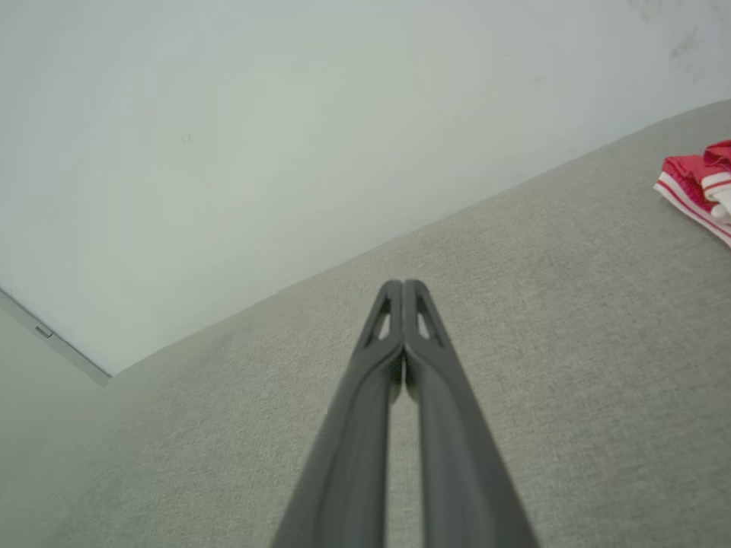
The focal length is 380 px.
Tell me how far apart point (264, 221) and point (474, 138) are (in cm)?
40.6

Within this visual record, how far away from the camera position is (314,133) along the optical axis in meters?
0.623

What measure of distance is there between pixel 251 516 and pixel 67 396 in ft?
3.206

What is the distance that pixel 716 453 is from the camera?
0.145m

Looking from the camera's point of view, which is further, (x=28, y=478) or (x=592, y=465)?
(x=28, y=478)

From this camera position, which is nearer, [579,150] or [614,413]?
[614,413]

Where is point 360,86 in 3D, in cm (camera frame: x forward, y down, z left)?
(57.4, -29.0, 0.8)

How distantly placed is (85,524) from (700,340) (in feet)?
1.659

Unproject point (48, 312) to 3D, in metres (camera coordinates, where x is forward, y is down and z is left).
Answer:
(0.941, 0.092, 0.761)

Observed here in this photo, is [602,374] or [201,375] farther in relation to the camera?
[201,375]

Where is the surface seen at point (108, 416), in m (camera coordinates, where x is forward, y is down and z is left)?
(0.528, 0.193, 0.347)

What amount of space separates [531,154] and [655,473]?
1.768 feet

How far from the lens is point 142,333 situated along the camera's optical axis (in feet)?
3.074

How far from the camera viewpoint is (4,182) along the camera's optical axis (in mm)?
756

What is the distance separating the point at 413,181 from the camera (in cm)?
64.0

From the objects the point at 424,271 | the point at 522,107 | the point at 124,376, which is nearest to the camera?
the point at 424,271

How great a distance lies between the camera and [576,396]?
19.6cm

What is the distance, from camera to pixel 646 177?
0.308 metres

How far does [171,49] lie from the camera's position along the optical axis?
587 mm

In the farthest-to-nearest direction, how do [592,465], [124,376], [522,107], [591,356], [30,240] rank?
1. [30,240]
2. [124,376]
3. [522,107]
4. [591,356]
5. [592,465]

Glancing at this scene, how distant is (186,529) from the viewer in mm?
278

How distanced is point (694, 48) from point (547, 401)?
60.4 cm

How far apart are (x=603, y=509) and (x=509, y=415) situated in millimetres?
63
